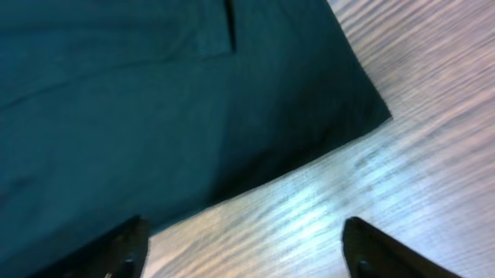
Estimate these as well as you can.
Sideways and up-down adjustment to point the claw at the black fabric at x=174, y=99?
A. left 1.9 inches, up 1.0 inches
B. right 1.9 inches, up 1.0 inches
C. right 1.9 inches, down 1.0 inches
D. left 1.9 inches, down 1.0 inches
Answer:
A.
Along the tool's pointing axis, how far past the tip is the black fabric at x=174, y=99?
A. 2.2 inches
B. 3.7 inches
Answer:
B.
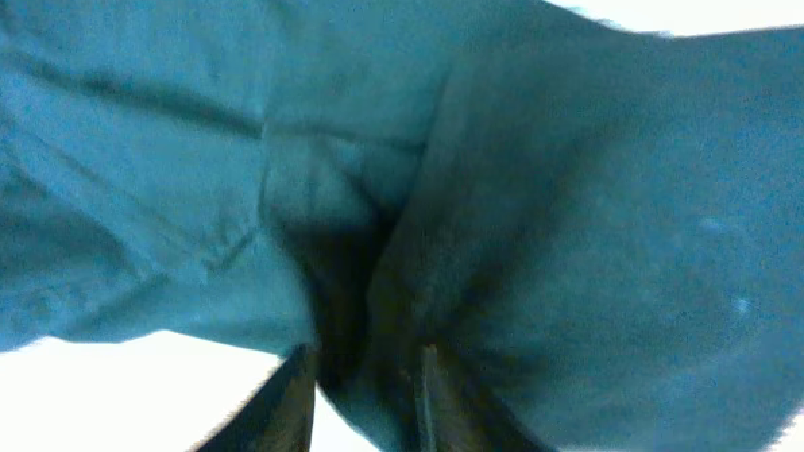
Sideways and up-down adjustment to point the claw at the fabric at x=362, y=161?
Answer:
Left 0.1 inches, up 0.4 inches.
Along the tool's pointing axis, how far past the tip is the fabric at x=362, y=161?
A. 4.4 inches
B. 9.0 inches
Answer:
A.
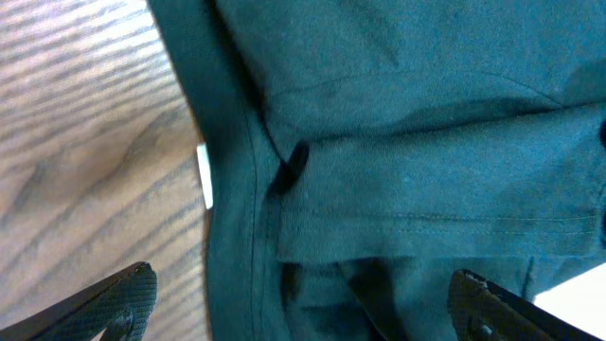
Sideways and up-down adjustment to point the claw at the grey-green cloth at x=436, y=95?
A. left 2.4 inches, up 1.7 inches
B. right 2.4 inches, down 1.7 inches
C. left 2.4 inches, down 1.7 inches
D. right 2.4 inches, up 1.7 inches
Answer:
D.
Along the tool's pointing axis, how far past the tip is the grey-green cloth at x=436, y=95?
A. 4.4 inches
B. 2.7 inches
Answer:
B.
